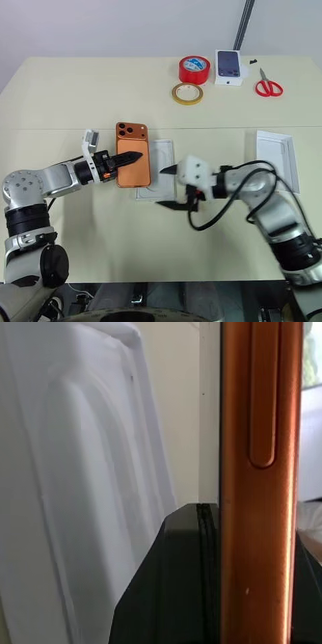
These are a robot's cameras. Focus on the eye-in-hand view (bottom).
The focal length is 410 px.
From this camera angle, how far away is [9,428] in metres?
0.127

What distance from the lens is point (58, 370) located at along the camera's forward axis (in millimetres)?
174

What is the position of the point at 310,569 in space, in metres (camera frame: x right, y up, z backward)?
(0.026, -0.015, -0.070)

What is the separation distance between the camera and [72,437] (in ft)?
0.575

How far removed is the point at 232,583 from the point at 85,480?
0.428 ft

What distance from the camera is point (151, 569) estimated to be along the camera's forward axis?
0.232 ft

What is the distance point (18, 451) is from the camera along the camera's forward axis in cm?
12.7

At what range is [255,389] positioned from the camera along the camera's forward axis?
0.054m

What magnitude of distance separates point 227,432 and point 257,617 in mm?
25

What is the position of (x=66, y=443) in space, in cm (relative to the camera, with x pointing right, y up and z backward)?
(-3.9, 1.6, -17.1)

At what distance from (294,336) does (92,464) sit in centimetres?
14.1

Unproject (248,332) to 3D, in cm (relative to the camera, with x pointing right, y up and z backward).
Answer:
(1.2, 2.0, -5.4)

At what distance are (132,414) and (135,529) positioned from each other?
0.067m

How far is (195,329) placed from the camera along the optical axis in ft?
1.325

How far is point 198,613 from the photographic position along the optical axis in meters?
0.064

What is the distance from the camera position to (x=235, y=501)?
0.181 feet

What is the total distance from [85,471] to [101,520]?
2.3 centimetres
